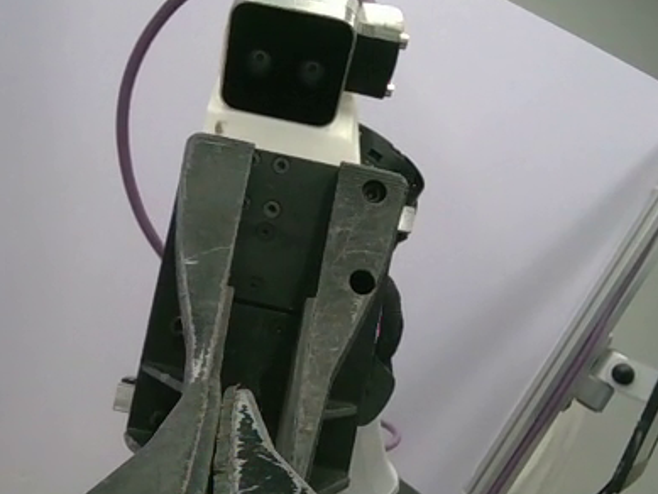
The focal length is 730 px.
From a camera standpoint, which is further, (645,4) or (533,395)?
(645,4)

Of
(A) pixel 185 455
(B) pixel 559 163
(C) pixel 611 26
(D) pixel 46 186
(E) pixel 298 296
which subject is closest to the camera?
(A) pixel 185 455

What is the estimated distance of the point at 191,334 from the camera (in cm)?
19.6

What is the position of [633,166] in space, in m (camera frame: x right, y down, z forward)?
(0.329, -0.086, 0.830)

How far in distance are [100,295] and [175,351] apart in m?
0.592

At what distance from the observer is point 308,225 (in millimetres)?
239

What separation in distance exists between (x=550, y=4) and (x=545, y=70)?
1597 mm

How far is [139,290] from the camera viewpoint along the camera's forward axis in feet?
2.588

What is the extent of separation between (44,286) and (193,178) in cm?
61.4

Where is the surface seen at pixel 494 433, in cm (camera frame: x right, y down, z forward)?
(18.5, 21.2, 83.4)

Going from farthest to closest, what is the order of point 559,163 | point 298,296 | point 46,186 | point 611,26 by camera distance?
point 611,26, point 559,163, point 46,186, point 298,296

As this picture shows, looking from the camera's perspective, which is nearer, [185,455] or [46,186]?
[185,455]

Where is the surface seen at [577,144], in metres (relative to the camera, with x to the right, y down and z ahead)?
(0.266, -0.110, 0.822)

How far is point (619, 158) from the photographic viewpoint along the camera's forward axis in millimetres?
828

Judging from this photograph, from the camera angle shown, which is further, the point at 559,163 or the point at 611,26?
the point at 611,26

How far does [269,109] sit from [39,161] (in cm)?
58.3

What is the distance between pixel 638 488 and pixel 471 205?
212.6 centimetres

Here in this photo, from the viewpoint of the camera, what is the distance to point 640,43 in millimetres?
2324

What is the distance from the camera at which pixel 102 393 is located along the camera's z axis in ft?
2.596

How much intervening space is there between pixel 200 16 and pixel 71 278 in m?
0.316

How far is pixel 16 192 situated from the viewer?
76.4 cm

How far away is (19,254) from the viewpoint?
0.769m

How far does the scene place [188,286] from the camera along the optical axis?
0.206m
